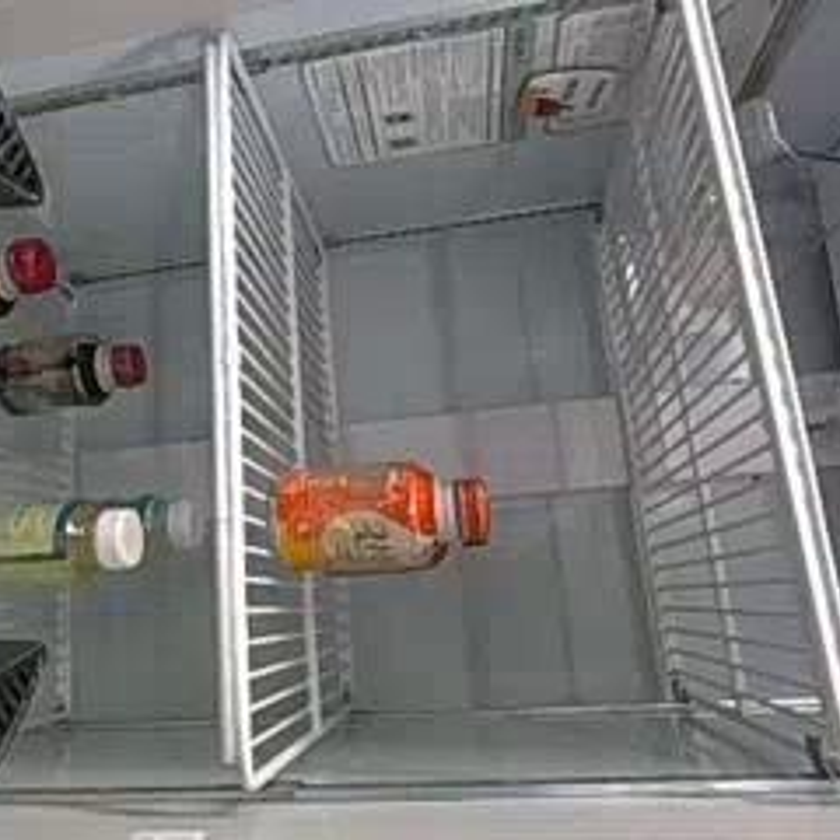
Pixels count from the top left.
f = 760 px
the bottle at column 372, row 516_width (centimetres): 6.5
